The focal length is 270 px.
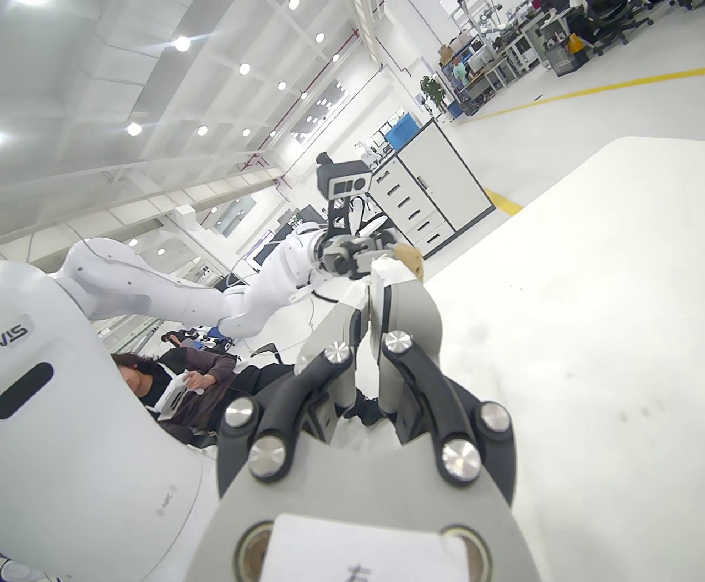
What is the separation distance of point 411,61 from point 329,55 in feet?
5.86

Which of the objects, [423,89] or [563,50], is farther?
[423,89]

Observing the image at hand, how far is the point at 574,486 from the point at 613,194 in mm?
443

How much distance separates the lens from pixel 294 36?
430.4 cm

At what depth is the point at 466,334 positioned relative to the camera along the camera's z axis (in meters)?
0.45

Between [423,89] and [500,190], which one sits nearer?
[500,190]

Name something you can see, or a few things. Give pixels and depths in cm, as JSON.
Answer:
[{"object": "padlock", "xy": [411, 257], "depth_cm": 31.4}]

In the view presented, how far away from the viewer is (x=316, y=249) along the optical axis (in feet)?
1.25

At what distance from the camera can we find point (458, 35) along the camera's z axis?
4965 mm

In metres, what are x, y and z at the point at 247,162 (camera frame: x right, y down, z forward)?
(-2.630, -2.727, 6.140)

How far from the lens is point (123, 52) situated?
2.46m

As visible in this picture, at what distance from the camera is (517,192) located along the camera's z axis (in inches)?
87.60

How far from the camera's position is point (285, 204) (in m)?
5.87

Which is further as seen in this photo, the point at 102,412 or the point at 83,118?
the point at 83,118

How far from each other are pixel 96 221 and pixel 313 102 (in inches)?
187.40

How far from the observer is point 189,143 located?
4.49 m

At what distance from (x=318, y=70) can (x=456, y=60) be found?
2.91 m

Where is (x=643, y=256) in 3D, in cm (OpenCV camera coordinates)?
(35.4, -2.5, 30.5)
